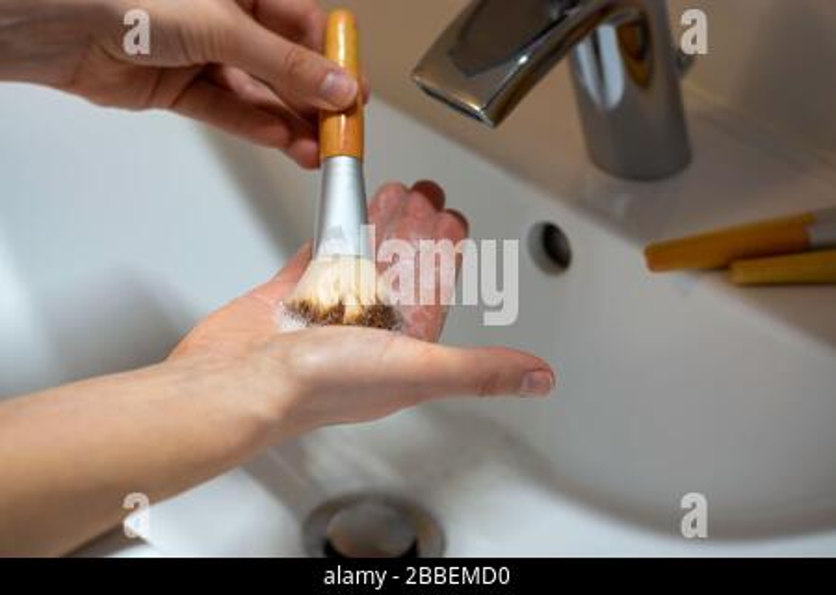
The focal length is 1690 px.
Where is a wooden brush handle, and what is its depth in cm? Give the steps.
Location: (352, 119)
Endpoints: (342, 155), (344, 10)
Apparent size = √((344 - 342)² + (155 - 10)²) = 145 px
True size ≈ 6.1 cm
Depth = focal length × true size / apparent size = 1690 × 6.1 / 145 = 71.1 cm
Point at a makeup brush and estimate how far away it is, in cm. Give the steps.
Location: (340, 214)
Endpoints: (340, 322), (344, 10)
Apparent size = √((344 - 340)² + (322 - 10)²) = 312 px
True size ≈ 12.7 cm
Depth = focal length × true size / apparent size = 1690 × 12.7 / 312 = 68.8 cm
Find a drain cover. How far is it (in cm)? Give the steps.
Location: (372, 528)
Endpoints: (303, 527), (441, 532)
Apparent size = √((441 - 303)² + (532 - 527)²) = 138 px
True size ≈ 6.1 cm
Depth = focal length × true size / apparent size = 1690 × 6.1 / 138 = 74.7 cm
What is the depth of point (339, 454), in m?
0.792
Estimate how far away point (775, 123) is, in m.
0.779
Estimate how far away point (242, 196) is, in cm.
87.9
